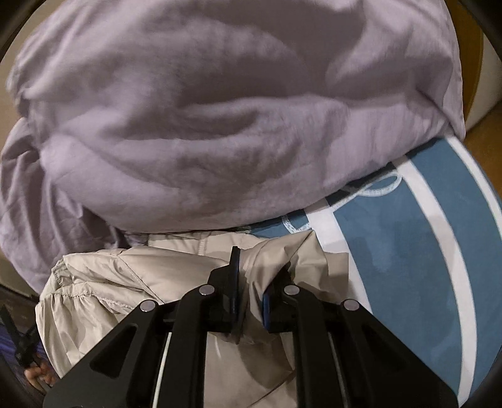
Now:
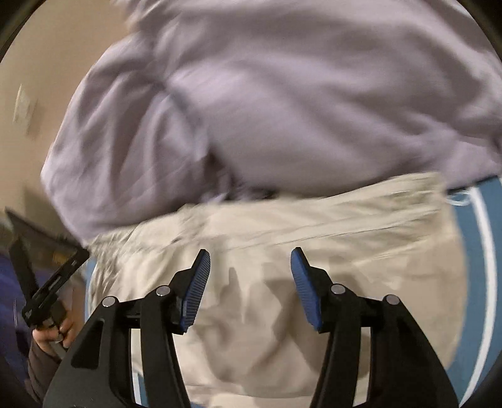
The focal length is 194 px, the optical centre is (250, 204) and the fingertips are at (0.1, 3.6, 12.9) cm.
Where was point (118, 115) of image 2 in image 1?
[25, 188]
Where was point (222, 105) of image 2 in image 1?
[60, 176]
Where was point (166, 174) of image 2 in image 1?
[67, 233]
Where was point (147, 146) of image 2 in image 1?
[49, 212]
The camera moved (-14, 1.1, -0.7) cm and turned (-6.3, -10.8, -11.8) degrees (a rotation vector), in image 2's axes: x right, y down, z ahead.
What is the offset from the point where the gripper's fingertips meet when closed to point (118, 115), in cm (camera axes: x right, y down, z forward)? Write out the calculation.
Match in image 1: (25, 188)
Lens distortion: too large to triangulate
Depth ≈ 21.2 cm
Right of the camera ≈ -19.2 cm
Down from the camera ≈ -12.9 cm
Offset = (right, down, depth) - fingertips = (-19.2, -12.9, 21.2) - (0.1, 3.6, 12.9) = (-19.3, -16.5, 8.3) cm
Between the fingers? no
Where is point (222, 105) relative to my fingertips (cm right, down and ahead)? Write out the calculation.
Match in image 1: (60, 176)
Lens distortion: too large to triangulate
Depth ≈ 18.9 cm
Right of the camera ≈ -3.0 cm
Down from the camera ≈ -10.7 cm
Offset = (right, down, depth) - fingertips = (-3.0, -10.7, 18.9) - (0.1, 3.6, 12.9) = (-3.1, -14.3, 6.0) cm
Between the fingers? no
